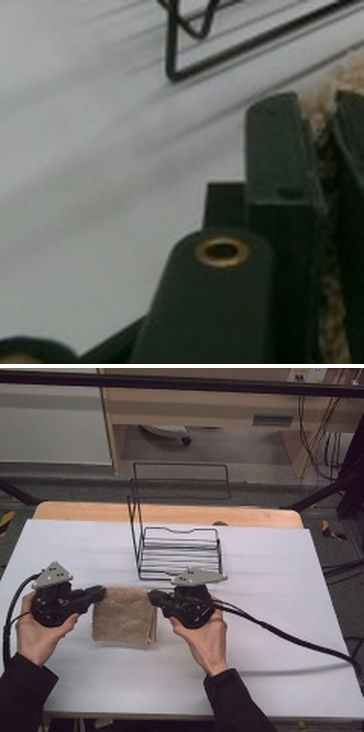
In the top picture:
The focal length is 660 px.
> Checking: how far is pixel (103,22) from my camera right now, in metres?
About 0.293m
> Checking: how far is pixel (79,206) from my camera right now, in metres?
About 0.238m
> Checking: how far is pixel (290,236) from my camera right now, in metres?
About 0.078m
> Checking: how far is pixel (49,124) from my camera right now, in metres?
About 0.258m
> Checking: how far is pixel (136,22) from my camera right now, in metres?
About 0.294m
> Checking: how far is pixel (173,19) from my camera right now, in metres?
About 0.242m
